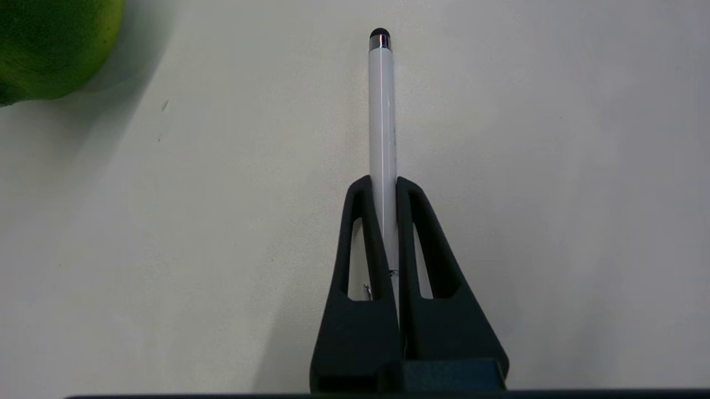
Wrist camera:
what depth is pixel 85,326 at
12.3 cm
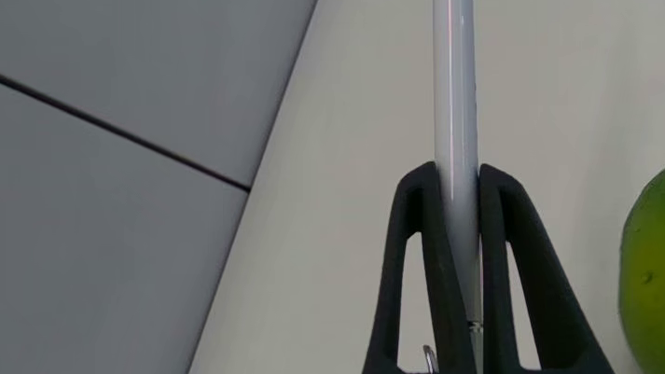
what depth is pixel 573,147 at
24.1 cm
